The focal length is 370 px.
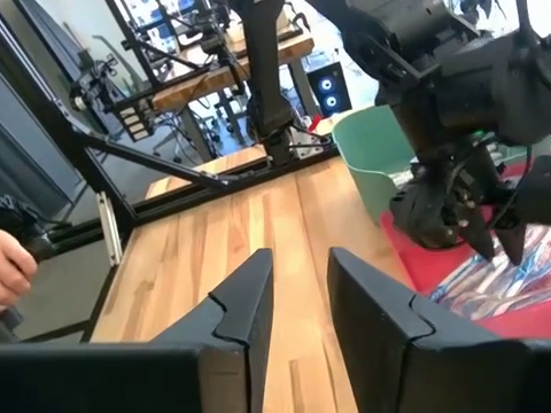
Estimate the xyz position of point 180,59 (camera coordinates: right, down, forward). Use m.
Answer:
(-0.478, -0.743, 1.875)

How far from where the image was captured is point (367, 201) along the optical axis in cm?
52.4

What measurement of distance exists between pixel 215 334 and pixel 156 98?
6.115 feet

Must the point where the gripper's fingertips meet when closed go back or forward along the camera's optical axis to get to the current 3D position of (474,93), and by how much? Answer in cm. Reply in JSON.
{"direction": "forward", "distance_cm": 15.2}

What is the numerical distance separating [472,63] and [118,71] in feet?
6.899

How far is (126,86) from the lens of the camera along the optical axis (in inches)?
75.96

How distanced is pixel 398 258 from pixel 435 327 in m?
0.450

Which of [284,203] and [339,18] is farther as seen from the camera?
[284,203]

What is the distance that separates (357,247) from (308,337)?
6.08 inches

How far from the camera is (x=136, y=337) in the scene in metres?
0.552

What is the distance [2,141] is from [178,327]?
135.03 inches

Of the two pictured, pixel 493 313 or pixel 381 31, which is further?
pixel 493 313

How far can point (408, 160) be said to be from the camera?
63.9cm

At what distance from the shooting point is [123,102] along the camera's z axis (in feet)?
5.971

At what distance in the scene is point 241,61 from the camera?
1.634 meters

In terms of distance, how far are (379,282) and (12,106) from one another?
3549 mm

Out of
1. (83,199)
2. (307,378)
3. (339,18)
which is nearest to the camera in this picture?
(339,18)

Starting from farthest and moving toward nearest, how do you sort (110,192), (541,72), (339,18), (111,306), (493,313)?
(110,192), (111,306), (493,313), (339,18), (541,72)

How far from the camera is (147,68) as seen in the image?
5.866ft

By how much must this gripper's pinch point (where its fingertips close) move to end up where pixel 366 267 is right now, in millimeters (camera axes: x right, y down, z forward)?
(12, -3, -18)

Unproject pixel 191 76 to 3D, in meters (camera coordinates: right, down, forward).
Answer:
(-0.407, -0.627, 1.794)

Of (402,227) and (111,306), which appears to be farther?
(111,306)

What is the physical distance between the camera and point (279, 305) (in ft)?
1.660

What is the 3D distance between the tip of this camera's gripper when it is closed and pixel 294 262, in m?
0.457

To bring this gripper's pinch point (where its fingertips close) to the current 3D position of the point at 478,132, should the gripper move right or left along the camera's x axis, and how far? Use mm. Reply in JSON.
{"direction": "right", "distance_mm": 148}

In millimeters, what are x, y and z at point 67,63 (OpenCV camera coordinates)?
(-1752, -1201, 3102)

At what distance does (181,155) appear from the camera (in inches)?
94.31
